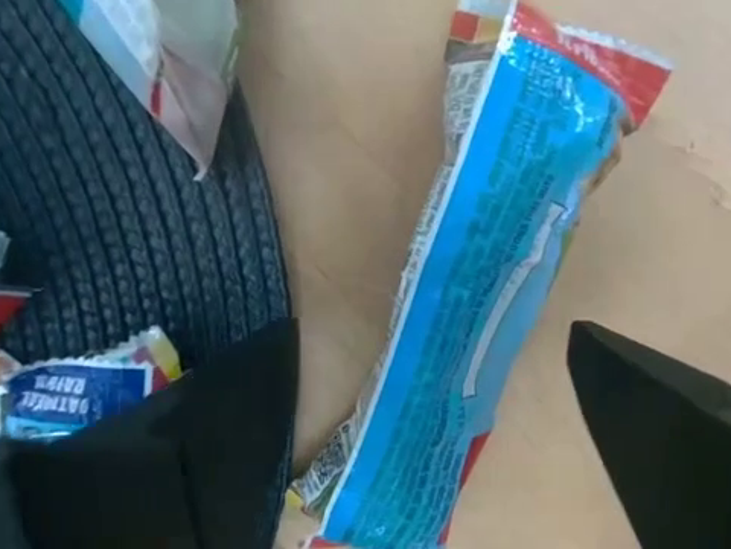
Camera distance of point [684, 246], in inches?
~4.7 in
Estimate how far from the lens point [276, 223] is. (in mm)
~118 mm
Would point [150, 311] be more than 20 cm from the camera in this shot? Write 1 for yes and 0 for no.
0
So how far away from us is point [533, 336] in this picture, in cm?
~12.5 cm
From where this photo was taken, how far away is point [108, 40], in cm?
~8.7 cm
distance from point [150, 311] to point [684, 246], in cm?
~13.2 cm
